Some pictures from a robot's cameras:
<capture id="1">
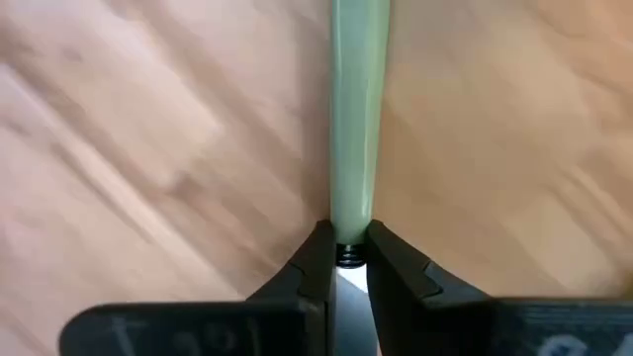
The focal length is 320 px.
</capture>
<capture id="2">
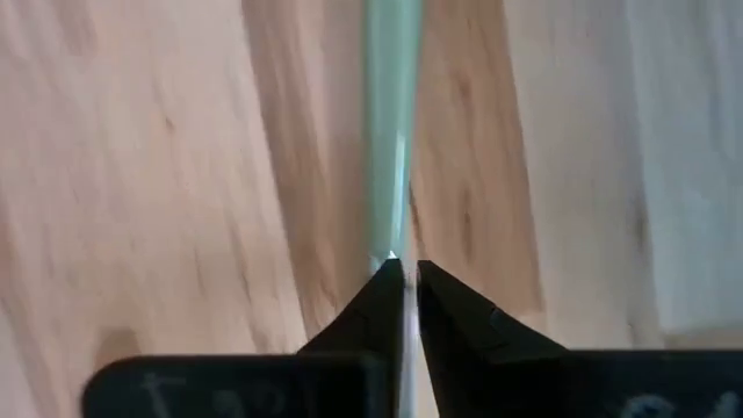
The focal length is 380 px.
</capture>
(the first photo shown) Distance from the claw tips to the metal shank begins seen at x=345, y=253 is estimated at 0.5 in.
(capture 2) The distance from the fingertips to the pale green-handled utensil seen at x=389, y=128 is 1.9 in.
